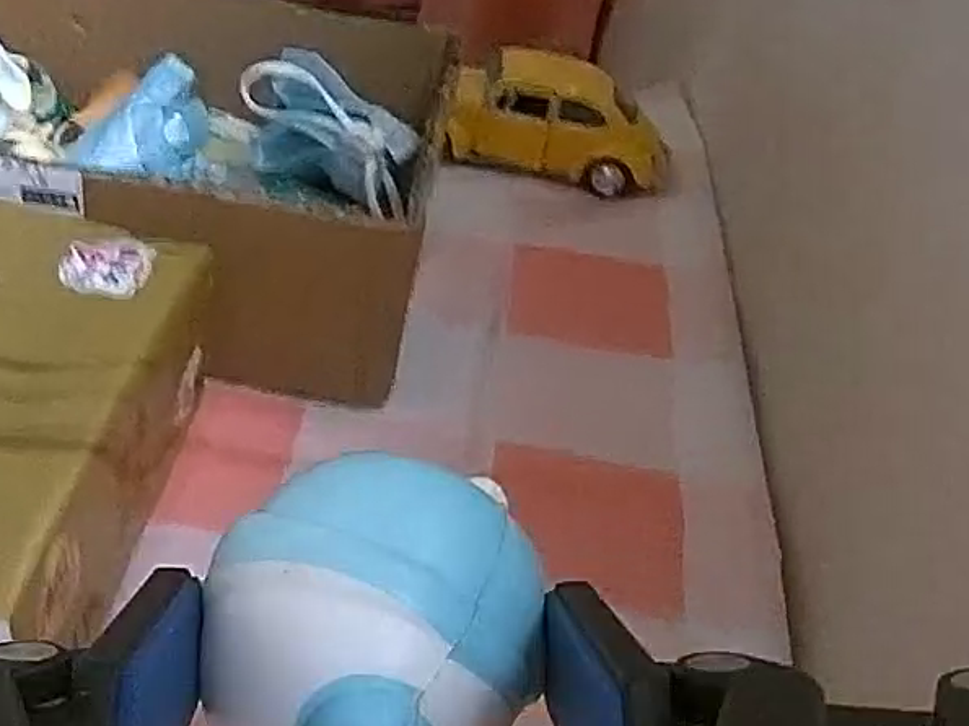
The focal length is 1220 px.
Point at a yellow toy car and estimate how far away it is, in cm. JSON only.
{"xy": [539, 114], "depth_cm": 47.7}
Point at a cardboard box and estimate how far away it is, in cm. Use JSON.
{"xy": [313, 290], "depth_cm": 32.7}
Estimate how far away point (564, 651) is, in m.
0.125
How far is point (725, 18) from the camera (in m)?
0.535
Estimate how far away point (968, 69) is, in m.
0.265
